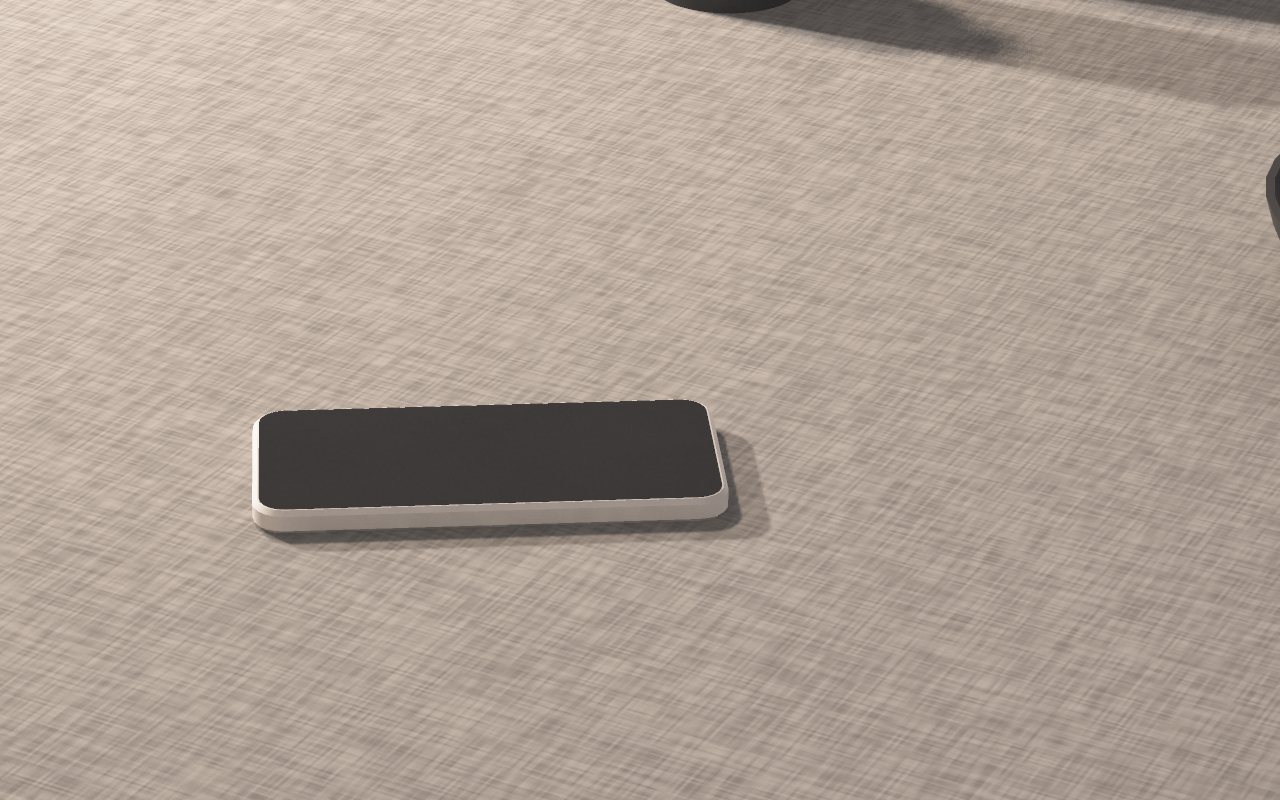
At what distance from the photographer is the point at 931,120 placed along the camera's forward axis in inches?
60.87

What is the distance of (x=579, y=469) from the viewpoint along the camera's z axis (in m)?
1.270

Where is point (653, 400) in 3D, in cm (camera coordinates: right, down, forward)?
(0.4, 0.0, 131.3)

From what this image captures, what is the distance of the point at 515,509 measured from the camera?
1249mm

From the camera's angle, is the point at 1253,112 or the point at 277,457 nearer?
the point at 277,457

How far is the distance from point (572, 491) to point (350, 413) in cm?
8.9

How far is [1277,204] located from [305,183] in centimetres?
36.0

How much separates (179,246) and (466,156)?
0.128 metres

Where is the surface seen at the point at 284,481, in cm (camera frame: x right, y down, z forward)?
(-11.0, 2.5, 126.1)

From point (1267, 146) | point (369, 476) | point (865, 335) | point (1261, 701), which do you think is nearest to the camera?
point (1261, 701)

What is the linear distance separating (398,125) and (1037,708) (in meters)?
0.471

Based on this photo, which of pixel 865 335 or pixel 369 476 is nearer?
pixel 369 476

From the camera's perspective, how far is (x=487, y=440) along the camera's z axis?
1.287 meters

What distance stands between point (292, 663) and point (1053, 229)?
1.306 feet

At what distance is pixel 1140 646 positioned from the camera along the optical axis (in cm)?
119.1

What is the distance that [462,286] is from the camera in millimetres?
1409

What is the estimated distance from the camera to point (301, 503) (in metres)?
1.248

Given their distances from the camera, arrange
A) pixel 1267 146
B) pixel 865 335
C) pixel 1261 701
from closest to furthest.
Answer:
pixel 1261 701 → pixel 865 335 → pixel 1267 146

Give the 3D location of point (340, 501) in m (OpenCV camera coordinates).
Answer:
(-0.092, 0.031, 1.249)

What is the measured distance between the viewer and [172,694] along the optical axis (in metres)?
1.161

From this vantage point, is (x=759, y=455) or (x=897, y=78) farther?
(x=897, y=78)

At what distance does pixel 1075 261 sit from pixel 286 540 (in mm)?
335

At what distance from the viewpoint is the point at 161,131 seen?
1.530 metres
